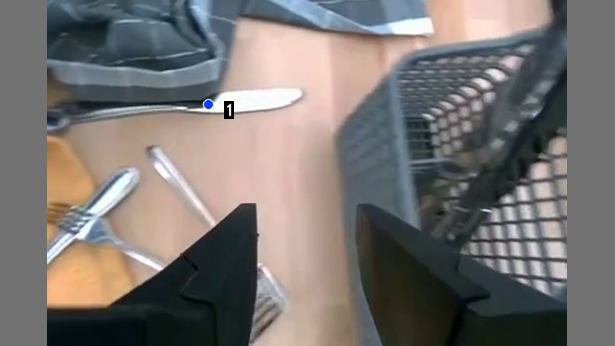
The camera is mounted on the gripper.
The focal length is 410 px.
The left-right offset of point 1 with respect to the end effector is 6.4 cm left.
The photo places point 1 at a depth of 35.3 cm.
